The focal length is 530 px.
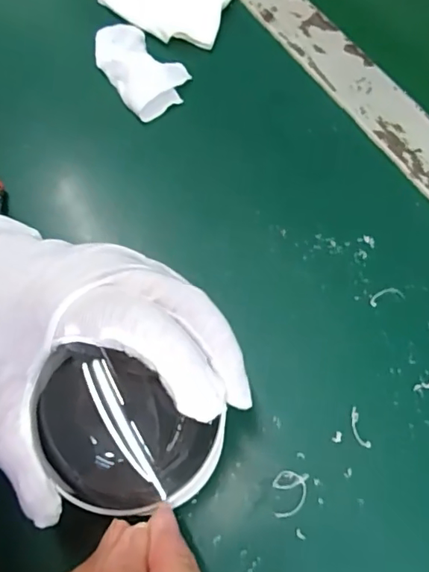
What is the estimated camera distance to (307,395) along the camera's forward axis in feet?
0.86

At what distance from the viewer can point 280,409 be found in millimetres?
260

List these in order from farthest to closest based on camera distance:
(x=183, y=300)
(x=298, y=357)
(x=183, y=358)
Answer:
(x=298, y=357)
(x=183, y=300)
(x=183, y=358)

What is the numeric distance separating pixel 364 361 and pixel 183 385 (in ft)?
0.39

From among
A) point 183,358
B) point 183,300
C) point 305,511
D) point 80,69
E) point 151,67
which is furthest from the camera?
point 80,69

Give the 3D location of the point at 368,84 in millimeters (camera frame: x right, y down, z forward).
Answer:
(102, -134, 351)

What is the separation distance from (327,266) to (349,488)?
0.373ft

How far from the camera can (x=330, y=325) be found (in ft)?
0.92

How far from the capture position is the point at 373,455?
24.9cm

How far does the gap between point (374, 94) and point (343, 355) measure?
0.600ft

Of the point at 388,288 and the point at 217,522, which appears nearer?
the point at 217,522

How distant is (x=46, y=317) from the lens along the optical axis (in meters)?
0.20

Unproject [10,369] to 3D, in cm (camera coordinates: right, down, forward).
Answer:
(-8.0, 3.3, 20.9)

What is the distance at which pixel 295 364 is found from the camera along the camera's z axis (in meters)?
0.27

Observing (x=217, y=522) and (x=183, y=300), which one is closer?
(x=183, y=300)

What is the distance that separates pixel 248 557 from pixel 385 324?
0.13 metres

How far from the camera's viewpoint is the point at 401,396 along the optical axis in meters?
0.26

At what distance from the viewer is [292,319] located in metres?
0.28

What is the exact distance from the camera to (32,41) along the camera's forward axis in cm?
60.3

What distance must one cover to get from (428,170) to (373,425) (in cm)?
15.9

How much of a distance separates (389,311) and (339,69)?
18.1 cm

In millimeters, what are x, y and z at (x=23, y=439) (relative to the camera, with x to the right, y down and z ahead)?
(-73, 59, 204)
